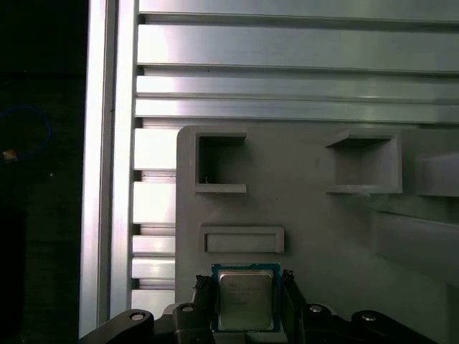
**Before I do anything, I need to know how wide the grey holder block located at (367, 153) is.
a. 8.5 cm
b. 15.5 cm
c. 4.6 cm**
c.

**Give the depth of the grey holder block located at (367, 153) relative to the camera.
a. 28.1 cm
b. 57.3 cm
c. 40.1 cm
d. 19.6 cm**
d.

